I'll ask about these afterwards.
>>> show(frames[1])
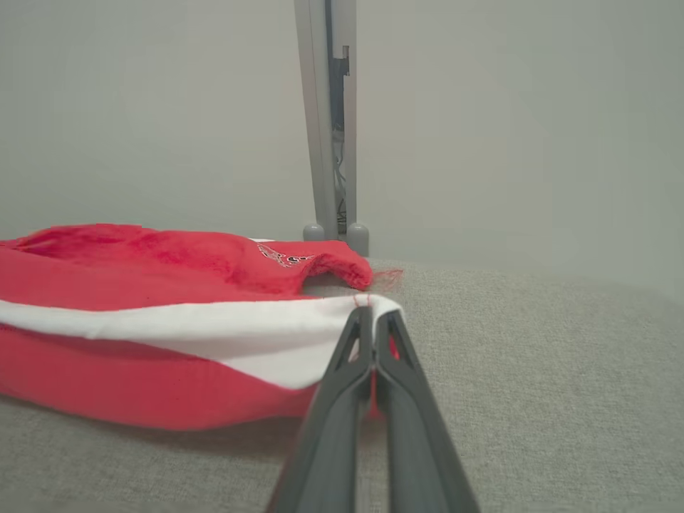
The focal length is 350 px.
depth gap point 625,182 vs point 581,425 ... 11.4 inches
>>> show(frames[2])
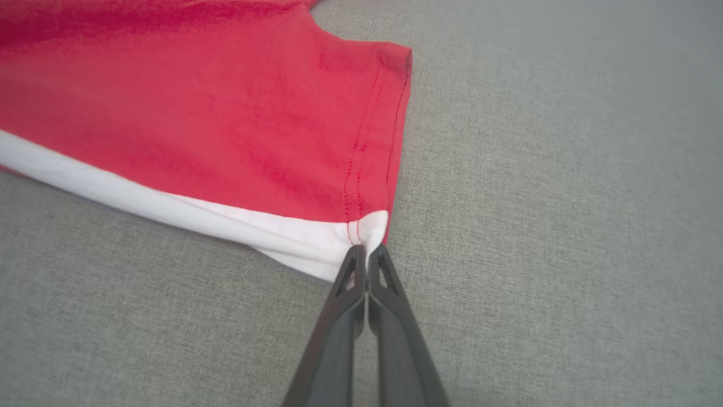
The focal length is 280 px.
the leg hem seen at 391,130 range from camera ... 6.2 inches
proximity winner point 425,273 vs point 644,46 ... Point 425,273
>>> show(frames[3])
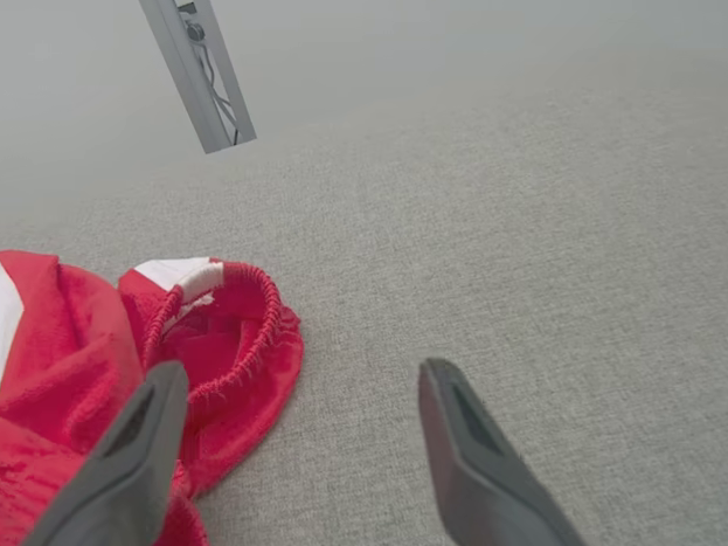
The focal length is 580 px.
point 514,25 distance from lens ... 27.8 inches
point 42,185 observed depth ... 27.6 inches
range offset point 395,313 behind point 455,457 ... 6.1 inches
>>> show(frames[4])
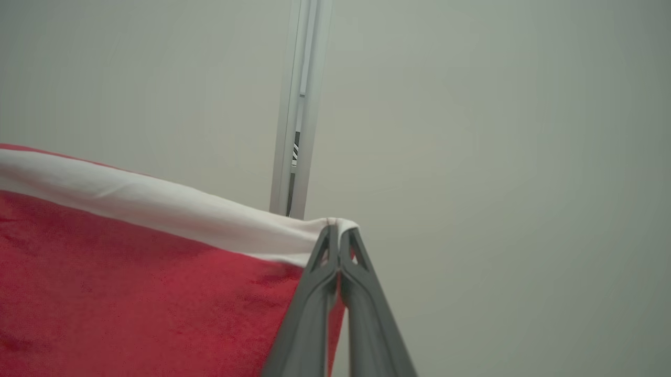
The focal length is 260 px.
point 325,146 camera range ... 21.0 inches
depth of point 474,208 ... 20.3 inches
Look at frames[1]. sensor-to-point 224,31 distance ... 18.3 inches
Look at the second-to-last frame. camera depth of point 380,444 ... 7.5 inches
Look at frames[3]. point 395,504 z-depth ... 6.8 inches
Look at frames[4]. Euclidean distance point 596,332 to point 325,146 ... 27.0 inches
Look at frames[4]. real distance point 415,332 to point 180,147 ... 25.5 inches
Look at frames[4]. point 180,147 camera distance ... 21.7 inches
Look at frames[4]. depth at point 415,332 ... 22.1 inches
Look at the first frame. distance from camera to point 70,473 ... 6.5 inches
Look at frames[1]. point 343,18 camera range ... 17.5 inches
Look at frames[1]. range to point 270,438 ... 6.9 inches
